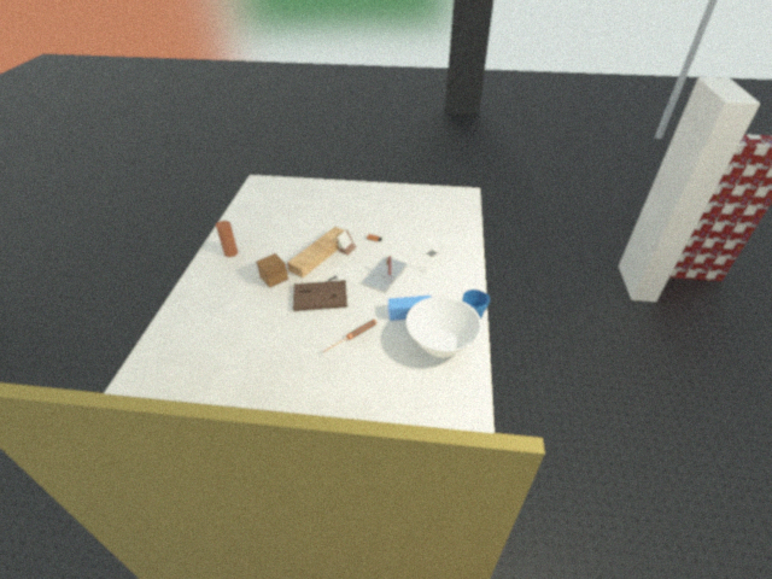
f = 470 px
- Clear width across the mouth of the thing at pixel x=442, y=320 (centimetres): 14.4 centimetres
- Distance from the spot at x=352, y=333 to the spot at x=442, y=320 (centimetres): 19.3 centimetres
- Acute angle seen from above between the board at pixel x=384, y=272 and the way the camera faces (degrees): 29 degrees
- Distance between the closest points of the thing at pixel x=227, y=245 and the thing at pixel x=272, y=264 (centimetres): 11.5 centimetres
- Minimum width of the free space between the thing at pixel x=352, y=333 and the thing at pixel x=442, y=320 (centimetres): 8.6 centimetres
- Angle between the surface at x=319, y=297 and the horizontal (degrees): 0 degrees
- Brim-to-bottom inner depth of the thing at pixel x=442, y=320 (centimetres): 6.1 centimetres
